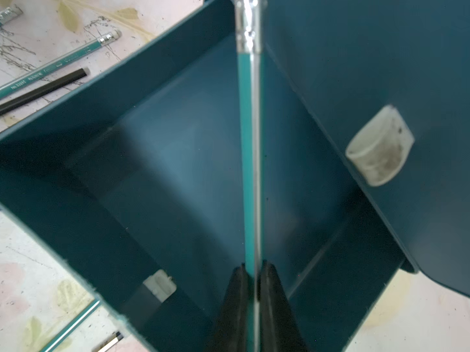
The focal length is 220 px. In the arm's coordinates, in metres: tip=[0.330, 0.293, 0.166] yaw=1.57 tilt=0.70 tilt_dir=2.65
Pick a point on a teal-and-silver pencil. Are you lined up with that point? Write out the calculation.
Teal-and-silver pencil: at (30, 77)
Going straight down, the gripper lands at: (252, 277)
Gap right in the image: about -0.156 m
Gap up in the image: about 0.125 m
Image right, in the arm's axes = (cos(yaw), sin(yaw)) = (cos(1.57), sin(1.57)) = (0.001, 1.000)
Image up, in the arm's axes = (-sin(yaw), cos(yaw)) = (-1.000, 0.001)
Move = gap right * image right + gap up * image up = -0.156 * (0.001, 1.000) + 0.125 * (-1.000, 0.001) = (-0.125, -0.156) m
Target = tip + move = (0.330, 0.293) + (-0.125, -0.156) = (0.205, 0.137) m
Distance to move = sqrt((-0.125)^2 + (-0.156)^2) = 0.200 m
Lined up (within 0.02 m)? 0.200 >= 0.02, so no
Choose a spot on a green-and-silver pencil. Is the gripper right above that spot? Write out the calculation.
Green-and-silver pencil: at (253, 42)
Going straight down, the gripper lands at: (252, 277)
Gap right in the image: about -0.015 m
Gap up in the image: about 0.076 m
Image right, in the arm's axes = (cos(yaw), sin(yaw)) = (cos(1.57), sin(1.57)) = (0.001, 1.000)
Image up, in the arm's axes = (-sin(yaw), cos(yaw)) = (-1.000, 0.001)
Move = gap right * image right + gap up * image up = -0.015 * (0.001, 1.000) + 0.076 * (-1.000, 0.001) = (-0.076, -0.015) m
Target = tip + move = (0.330, 0.293) + (-0.076, -0.015) = (0.254, 0.278) m
Distance to move = sqrt((-0.076)^2 + (-0.015)^2) = 0.077 m
Lined up (within 0.02 m)? 0.077 >= 0.02, so no
